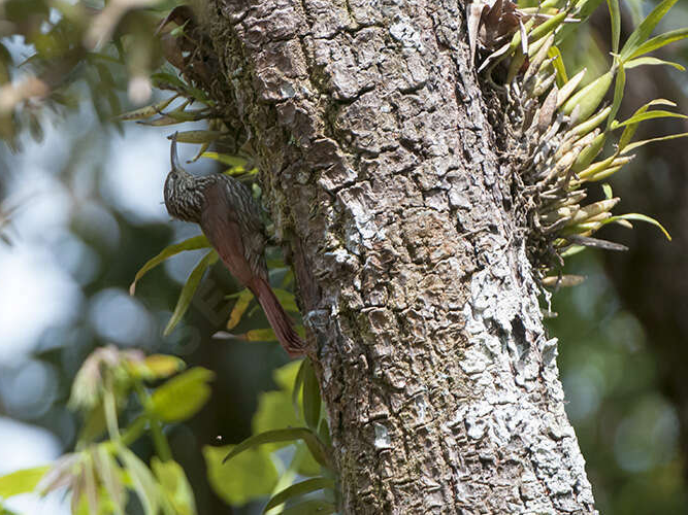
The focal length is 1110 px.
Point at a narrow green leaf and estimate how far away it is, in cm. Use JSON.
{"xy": [285, 439], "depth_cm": 92.6}
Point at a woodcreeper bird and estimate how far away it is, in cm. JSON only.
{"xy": [230, 234], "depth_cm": 90.0}
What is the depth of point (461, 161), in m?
0.771
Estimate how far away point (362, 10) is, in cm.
77.5
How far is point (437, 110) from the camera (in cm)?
77.1
